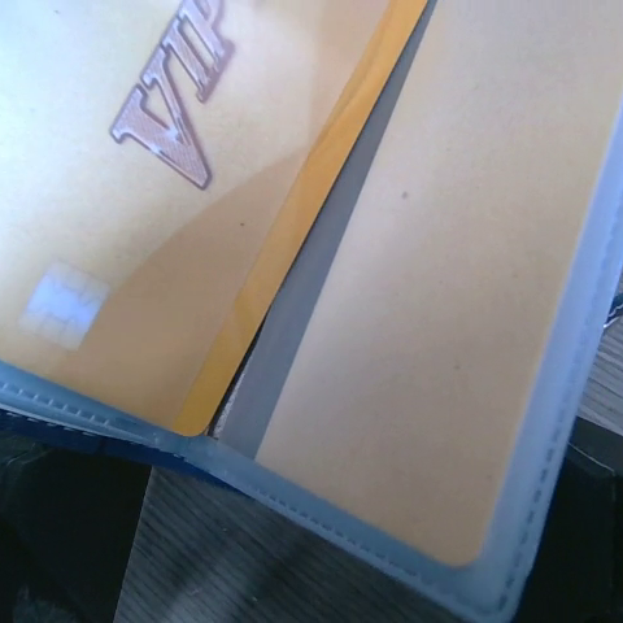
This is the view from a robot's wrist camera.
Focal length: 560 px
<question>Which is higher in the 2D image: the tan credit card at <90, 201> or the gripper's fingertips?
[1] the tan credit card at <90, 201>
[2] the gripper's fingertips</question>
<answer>1</answer>
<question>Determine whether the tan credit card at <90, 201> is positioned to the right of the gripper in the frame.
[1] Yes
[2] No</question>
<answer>2</answer>
